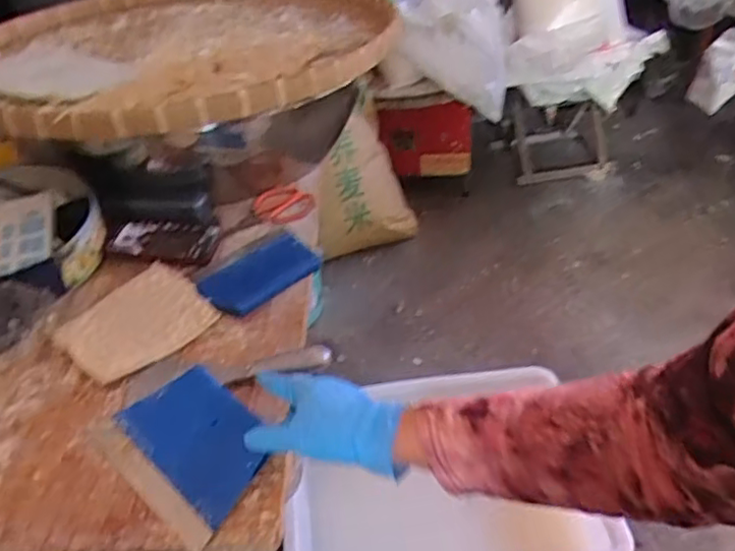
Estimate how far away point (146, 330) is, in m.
0.79
